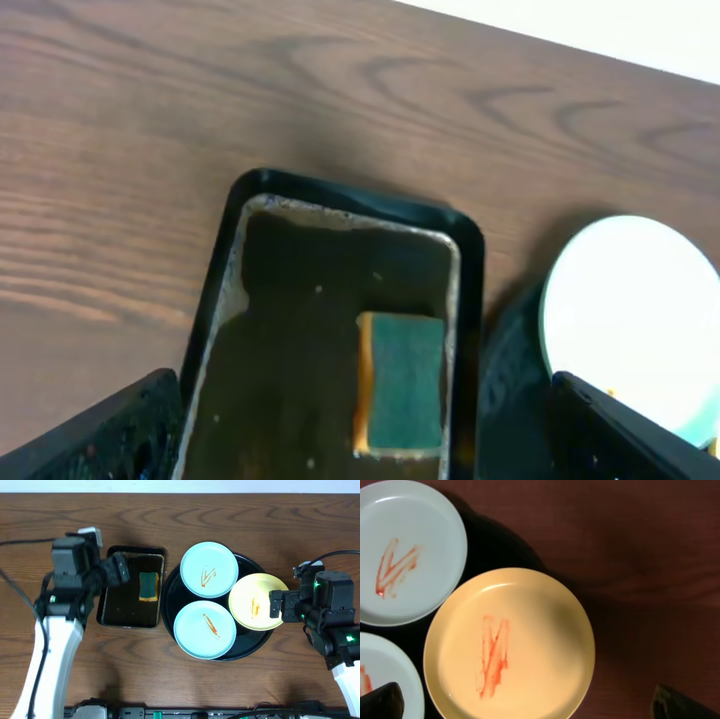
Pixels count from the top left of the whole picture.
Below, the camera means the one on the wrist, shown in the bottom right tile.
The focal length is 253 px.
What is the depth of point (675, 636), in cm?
29.1
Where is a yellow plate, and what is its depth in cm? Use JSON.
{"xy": [509, 655], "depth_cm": 27.5}
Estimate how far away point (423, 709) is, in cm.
26.3
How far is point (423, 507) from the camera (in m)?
0.319
